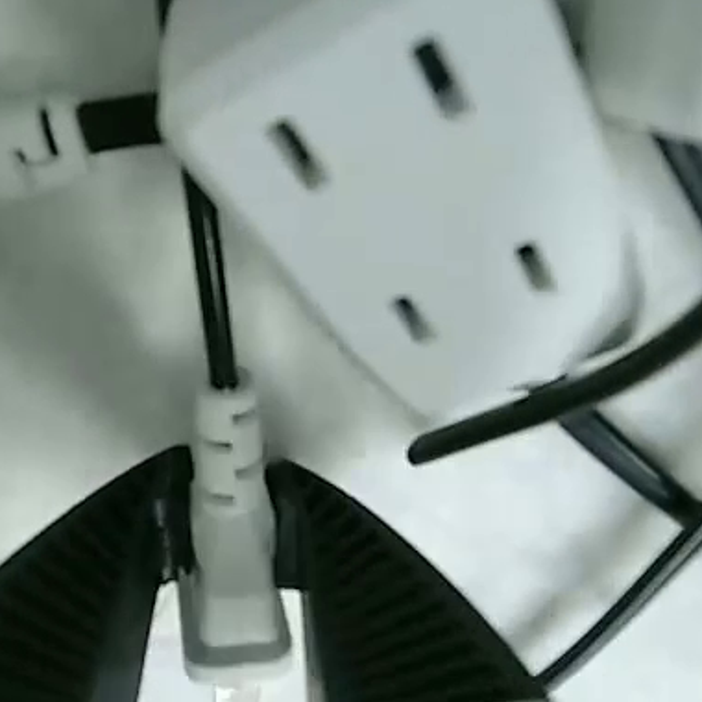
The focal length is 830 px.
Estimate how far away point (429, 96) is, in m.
0.063
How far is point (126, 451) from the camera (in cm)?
12.1
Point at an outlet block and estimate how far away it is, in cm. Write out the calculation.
Pixel: (396, 159)
Opposite edges: (239, 220), (586, 95)
Span in the image = sqrt((586 - 239)^2 + (220 - 95)^2) = 369 px
Real span ≈ 2.9 cm
Depth = focal length * real span / span in the image = 830 * 2.9 / 369 = 6.5 cm
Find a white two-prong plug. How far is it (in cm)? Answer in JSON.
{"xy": [226, 592], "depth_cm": 11.3}
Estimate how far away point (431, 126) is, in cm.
6.5
